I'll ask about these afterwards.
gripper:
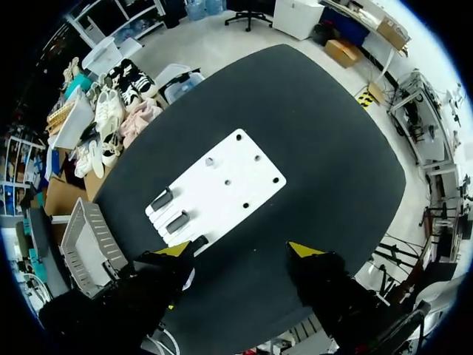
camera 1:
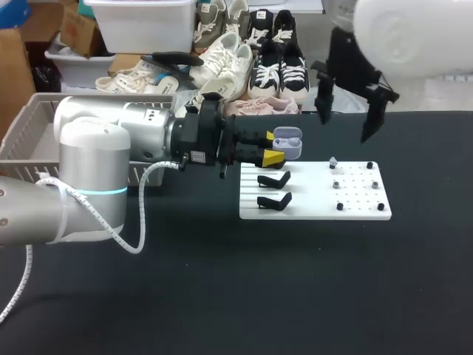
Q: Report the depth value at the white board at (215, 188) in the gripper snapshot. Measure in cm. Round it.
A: The depth is 32 cm.
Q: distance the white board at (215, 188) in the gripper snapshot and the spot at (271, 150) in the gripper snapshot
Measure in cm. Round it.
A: Around 15 cm, point to point.
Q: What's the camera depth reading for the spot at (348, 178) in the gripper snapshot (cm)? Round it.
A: Looks like 33 cm.
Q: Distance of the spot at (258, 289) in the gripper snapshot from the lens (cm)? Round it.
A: Looks like 31 cm.
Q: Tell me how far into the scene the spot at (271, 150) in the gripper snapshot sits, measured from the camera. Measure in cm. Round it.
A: It's 33 cm away.
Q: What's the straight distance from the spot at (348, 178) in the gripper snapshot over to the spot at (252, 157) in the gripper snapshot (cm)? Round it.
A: I get 25 cm.
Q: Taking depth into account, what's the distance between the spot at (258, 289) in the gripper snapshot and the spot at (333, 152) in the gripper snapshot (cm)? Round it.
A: I get 38 cm.
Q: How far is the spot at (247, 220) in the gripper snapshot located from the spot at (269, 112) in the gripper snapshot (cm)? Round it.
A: approx 26 cm
